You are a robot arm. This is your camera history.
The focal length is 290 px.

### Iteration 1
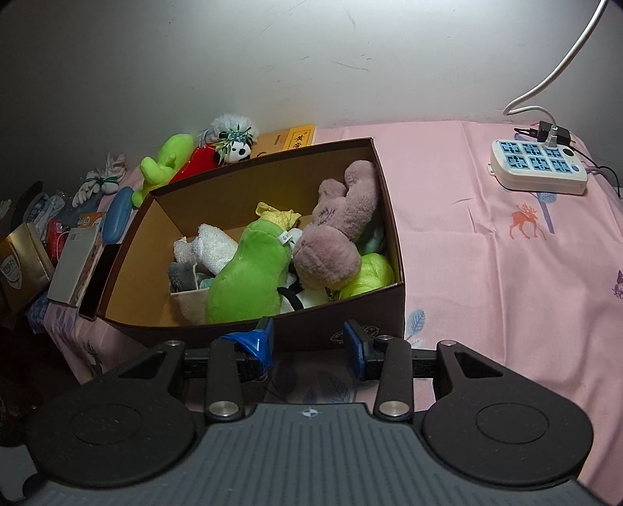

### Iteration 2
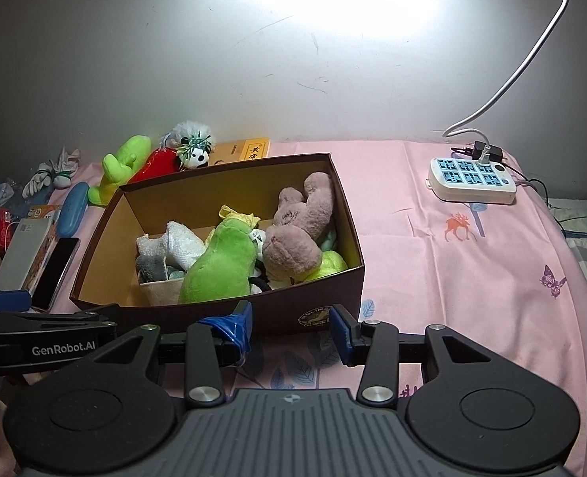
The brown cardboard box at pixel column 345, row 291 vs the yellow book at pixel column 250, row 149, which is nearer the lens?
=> the brown cardboard box
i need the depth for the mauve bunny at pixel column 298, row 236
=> about 0.332 metres
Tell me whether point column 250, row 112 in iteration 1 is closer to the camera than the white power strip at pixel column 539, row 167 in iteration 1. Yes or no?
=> no
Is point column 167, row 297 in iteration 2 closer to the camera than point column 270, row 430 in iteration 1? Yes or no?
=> no
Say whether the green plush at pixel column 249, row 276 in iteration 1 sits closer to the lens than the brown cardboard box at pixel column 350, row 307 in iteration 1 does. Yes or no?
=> no
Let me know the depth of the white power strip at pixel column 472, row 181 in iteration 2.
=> about 0.458 metres
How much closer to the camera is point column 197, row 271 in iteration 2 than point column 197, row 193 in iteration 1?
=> 0.083 metres
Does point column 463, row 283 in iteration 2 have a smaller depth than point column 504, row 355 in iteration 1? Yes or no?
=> no
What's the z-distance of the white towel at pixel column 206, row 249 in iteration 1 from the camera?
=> about 0.348 metres
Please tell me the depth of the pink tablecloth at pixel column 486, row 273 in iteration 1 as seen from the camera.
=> about 0.297 metres
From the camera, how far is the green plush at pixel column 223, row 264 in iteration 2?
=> about 0.320 metres
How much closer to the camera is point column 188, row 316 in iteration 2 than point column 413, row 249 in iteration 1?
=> 0.078 metres
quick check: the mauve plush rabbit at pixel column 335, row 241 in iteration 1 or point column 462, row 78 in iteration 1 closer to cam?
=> the mauve plush rabbit at pixel column 335, row 241 in iteration 1
